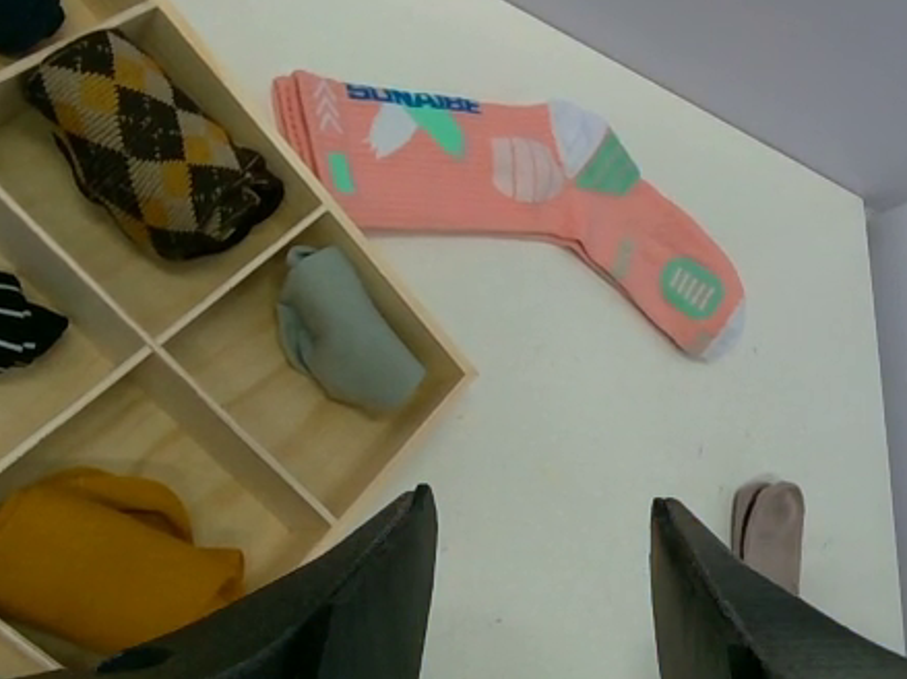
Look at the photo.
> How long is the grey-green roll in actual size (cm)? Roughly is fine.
8
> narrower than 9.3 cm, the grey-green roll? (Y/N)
Y
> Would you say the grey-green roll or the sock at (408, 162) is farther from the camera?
sock
